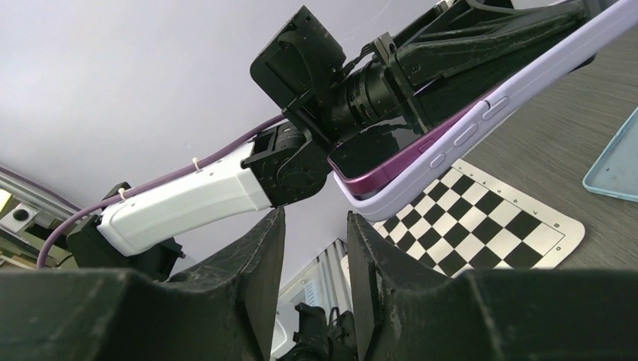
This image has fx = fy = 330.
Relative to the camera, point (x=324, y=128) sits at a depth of 0.291 meters.
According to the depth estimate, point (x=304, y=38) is 0.247 meters from the camera.
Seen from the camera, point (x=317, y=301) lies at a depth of 0.715 meters.
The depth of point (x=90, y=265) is 0.338 meters.
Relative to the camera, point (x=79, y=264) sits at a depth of 0.336 meters.
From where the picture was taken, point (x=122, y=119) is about 0.618 meters away.
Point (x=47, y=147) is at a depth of 0.626 meters.
